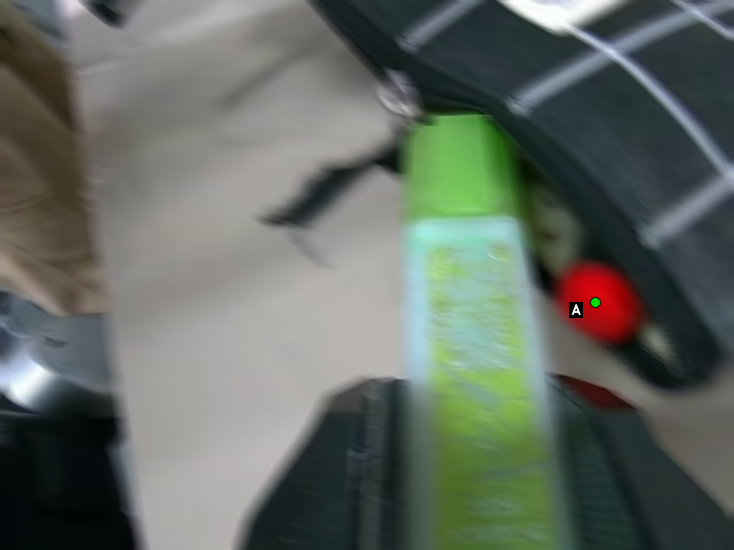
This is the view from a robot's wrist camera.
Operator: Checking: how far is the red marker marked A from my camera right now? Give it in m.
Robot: 0.118 m
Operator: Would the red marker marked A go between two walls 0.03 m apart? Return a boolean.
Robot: True
